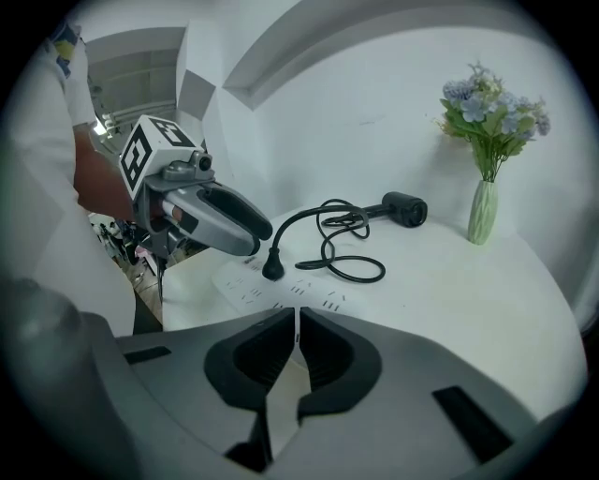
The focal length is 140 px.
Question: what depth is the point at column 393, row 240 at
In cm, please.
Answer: Around 26.7 centimetres

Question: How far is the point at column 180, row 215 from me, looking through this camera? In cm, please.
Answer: Around 10.7 centimetres

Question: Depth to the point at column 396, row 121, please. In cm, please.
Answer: Around 29.4 centimetres

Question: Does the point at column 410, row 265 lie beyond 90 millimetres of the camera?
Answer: Yes

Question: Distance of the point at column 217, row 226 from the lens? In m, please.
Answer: Around 0.115 metres

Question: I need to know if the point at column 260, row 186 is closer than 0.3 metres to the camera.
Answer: No

